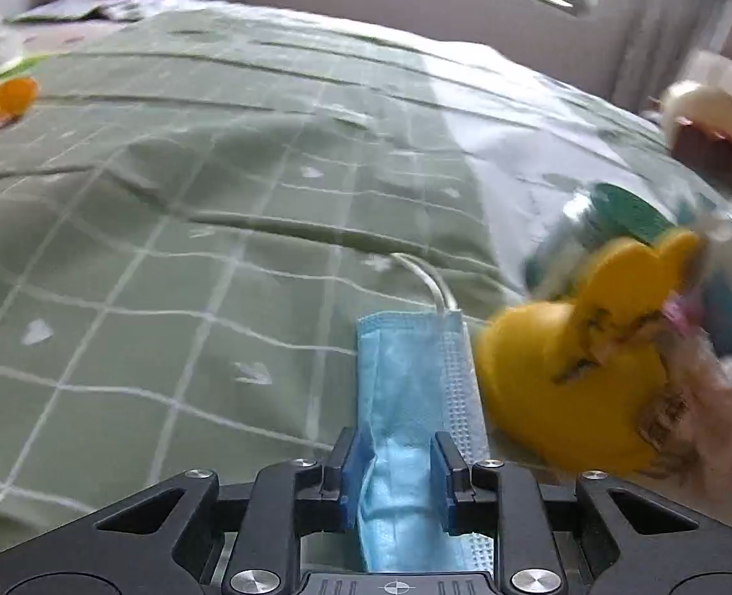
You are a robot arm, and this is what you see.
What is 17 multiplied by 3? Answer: 51
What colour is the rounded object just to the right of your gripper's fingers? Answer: Yellow
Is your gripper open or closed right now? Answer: My gripper is open, with a gap between its two fingers.
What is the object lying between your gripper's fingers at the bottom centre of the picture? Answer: A folded disposable face mask
As seen in the photo, which lies farther from the camera: point (619, 88) or point (573, 412)? Answer: point (619, 88)
